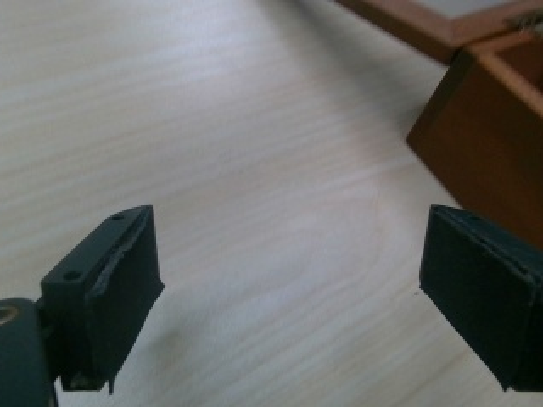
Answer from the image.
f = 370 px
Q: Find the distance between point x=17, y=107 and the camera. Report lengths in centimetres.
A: I'd estimate 16.1 cm.
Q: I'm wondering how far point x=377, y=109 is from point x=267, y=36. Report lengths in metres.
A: Somewhere around 0.075 m.
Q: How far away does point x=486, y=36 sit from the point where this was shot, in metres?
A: 0.146 m from the camera.
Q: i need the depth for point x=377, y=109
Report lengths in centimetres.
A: Approximately 18.5 cm.
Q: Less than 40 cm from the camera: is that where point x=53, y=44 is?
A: Yes.
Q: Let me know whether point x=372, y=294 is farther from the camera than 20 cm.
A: No.
